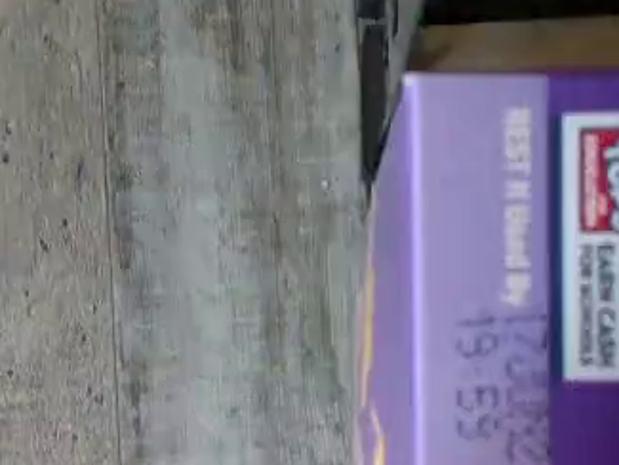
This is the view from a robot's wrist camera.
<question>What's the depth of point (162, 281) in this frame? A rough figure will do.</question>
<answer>381 millimeters</answer>
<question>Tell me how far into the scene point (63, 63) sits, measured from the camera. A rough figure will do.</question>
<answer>387 millimeters</answer>
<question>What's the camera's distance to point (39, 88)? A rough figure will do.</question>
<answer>386 millimeters</answer>
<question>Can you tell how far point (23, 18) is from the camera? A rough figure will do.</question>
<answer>388 millimeters</answer>
